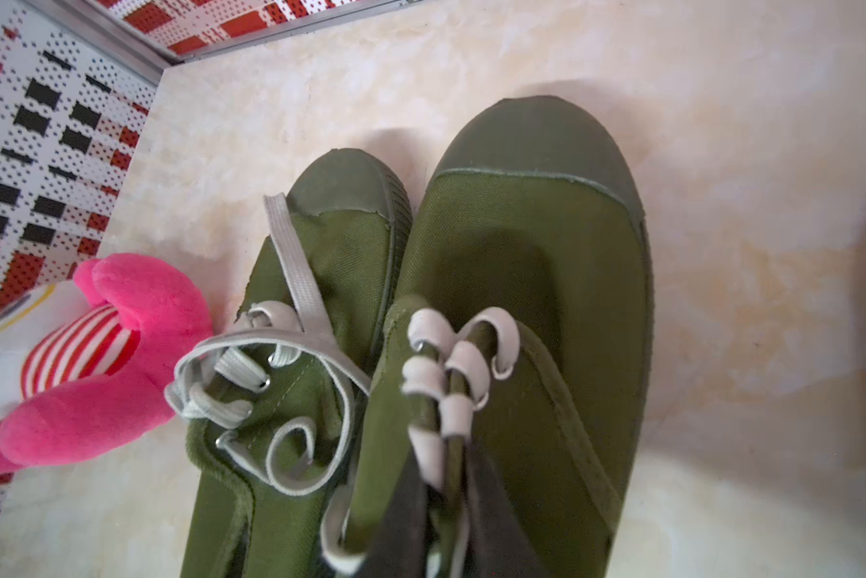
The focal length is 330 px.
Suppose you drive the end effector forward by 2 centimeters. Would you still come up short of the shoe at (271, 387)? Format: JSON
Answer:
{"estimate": true}
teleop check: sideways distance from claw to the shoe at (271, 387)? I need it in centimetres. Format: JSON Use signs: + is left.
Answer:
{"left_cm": 7.4}
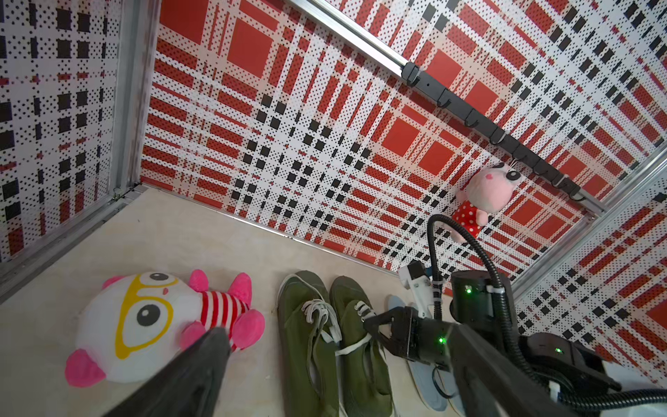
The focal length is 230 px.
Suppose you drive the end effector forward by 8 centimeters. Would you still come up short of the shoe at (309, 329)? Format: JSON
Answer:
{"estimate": true}
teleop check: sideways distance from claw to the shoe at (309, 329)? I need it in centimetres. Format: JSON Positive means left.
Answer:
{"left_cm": 4.4}
